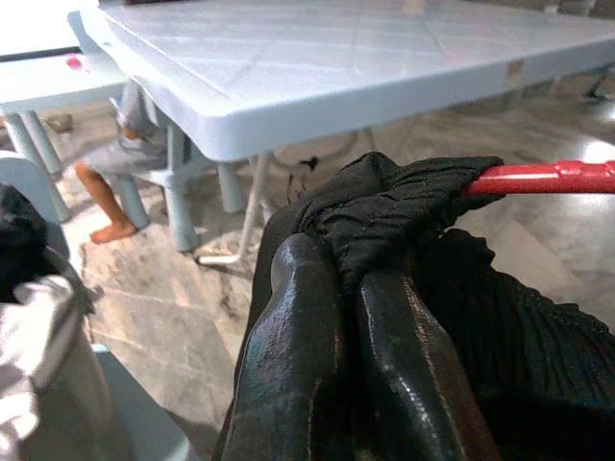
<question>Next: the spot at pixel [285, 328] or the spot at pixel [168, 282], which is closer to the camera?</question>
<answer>spot at pixel [285, 328]</answer>
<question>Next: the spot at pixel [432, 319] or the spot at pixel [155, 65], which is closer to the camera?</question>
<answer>spot at pixel [432, 319]</answer>
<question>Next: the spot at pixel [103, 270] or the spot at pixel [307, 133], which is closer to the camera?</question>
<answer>spot at pixel [307, 133]</answer>
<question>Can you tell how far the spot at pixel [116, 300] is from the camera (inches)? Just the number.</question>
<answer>42.9</answer>
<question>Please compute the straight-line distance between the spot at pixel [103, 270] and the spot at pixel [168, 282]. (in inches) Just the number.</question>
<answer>8.7</answer>
